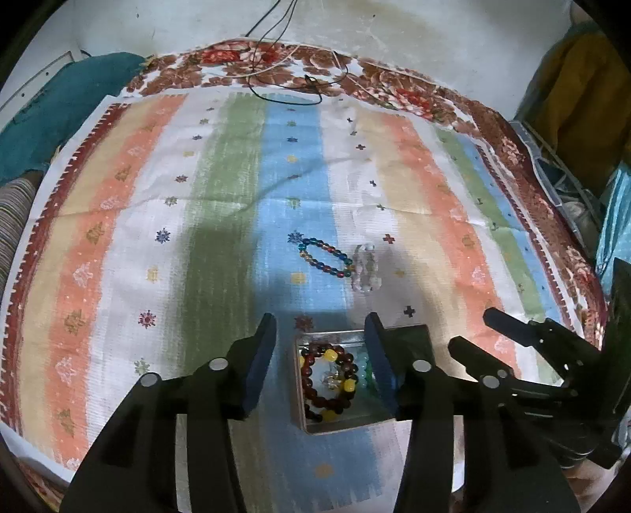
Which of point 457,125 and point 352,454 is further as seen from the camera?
point 457,125

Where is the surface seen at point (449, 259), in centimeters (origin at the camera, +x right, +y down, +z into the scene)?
(22.4, -0.2, 37.5)

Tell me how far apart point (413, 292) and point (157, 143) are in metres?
0.531

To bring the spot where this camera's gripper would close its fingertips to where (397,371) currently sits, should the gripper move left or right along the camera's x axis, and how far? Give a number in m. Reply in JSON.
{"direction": "right", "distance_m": 0.028}

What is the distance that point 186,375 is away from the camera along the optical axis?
206mm

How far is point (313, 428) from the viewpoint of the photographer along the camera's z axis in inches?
7.19

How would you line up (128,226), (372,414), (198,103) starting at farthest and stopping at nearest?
1. (198,103)
2. (128,226)
3. (372,414)

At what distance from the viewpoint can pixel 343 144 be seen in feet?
1.510

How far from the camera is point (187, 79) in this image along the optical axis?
48.6 centimetres

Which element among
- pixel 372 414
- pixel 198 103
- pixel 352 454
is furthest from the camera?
pixel 198 103

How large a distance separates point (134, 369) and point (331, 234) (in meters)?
0.310

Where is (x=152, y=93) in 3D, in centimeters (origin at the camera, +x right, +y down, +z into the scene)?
(-47.7, -47.7, 44.3)

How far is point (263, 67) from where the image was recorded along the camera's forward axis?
1.886 ft

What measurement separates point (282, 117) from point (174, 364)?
50.6 centimetres

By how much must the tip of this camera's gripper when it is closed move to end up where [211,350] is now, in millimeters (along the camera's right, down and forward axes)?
(-115, 61, 97)

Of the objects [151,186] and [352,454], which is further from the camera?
[151,186]

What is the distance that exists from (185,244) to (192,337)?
0.403ft

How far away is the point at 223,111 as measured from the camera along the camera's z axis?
441mm

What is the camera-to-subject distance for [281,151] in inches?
16.13

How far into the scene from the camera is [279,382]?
0.231 metres

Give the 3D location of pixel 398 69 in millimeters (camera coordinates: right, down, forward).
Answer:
(311, -752, 700)

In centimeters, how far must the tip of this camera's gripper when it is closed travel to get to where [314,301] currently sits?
16.1

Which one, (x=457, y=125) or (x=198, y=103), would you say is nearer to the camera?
(x=198, y=103)

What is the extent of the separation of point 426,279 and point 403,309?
0.229ft

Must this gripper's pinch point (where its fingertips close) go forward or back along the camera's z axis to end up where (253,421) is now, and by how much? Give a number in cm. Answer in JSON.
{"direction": "forward", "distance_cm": 7.1}

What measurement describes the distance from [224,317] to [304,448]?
0.169 metres

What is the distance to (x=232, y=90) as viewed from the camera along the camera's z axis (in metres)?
0.497
